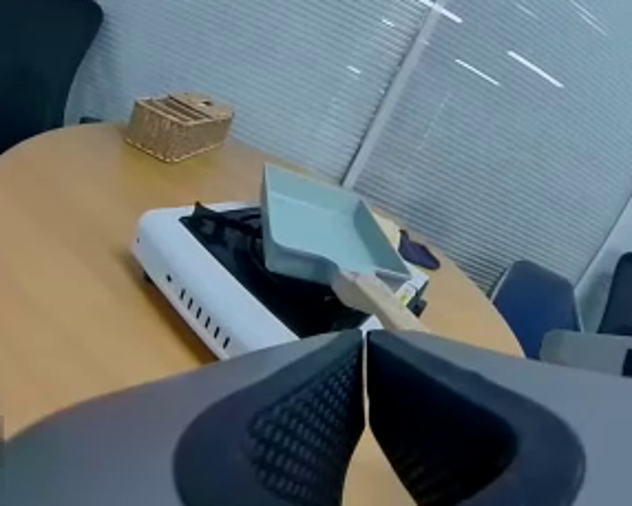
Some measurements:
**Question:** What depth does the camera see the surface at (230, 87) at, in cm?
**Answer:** 90.2 cm.

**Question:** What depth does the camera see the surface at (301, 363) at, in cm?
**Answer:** 9.3 cm.

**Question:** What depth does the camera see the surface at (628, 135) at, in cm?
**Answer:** 85.2 cm.

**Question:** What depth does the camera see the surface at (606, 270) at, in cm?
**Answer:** 110.7 cm.

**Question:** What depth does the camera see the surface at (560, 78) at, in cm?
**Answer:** 79.6 cm.

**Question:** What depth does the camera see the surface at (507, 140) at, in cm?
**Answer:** 90.7 cm.

